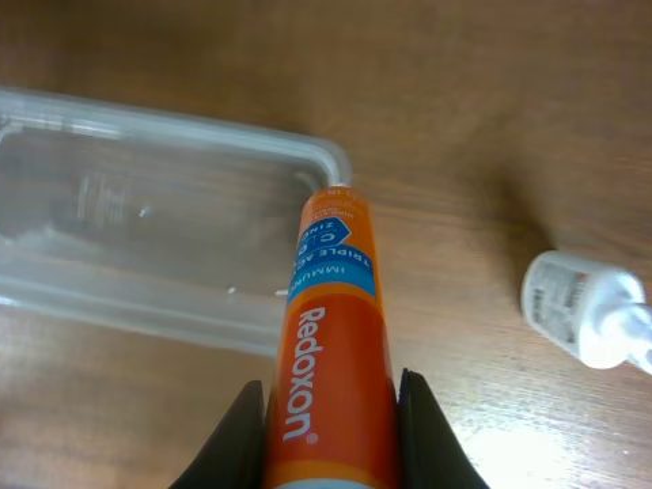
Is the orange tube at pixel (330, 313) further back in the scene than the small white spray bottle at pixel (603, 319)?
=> No
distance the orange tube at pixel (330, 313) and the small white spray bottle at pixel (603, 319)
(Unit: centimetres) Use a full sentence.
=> The small white spray bottle at pixel (603, 319) lies at a distance from the orange tube at pixel (330, 313) of about 22.9 centimetres.
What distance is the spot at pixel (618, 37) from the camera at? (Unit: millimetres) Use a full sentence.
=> From where the picture was taken, the spot at pixel (618, 37) is about 340 millimetres away.
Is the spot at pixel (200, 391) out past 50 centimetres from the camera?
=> No
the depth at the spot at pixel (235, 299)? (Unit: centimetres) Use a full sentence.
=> The spot at pixel (235, 299) has a depth from the camera of 37.0 centimetres.
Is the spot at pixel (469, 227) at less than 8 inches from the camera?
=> No
